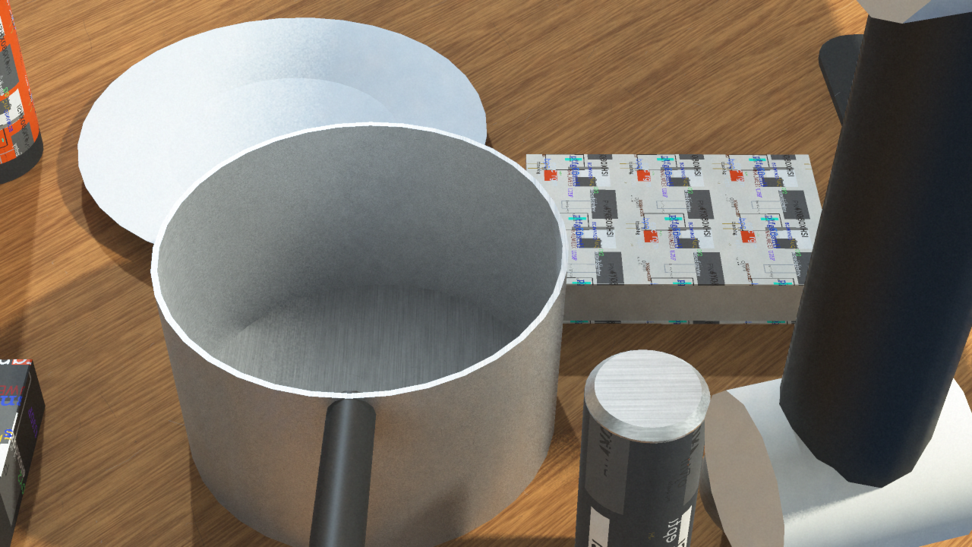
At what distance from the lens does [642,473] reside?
646 mm

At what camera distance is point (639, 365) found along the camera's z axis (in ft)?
2.16

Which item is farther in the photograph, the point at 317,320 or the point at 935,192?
the point at 317,320

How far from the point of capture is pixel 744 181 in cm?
91.7

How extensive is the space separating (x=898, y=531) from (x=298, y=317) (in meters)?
0.44

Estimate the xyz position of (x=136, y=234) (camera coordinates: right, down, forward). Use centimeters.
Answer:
(-20.4, -2.3, 90.2)

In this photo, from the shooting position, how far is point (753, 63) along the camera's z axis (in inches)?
41.78

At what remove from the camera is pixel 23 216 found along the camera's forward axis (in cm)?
94.0

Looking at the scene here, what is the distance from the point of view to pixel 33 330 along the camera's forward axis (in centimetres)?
86.6

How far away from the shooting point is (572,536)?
760 mm

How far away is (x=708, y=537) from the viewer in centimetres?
75.9

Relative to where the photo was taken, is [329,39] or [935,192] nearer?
[935,192]

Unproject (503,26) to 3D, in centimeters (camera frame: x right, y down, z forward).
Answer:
(1.2, -17.5, 109.5)

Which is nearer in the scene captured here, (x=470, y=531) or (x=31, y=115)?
(x=470, y=531)

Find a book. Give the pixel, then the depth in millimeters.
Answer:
(683, 235), 881 millimeters

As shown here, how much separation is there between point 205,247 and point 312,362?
0.294 feet

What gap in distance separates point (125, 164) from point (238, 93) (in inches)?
4.11

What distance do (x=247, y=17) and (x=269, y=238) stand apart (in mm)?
314
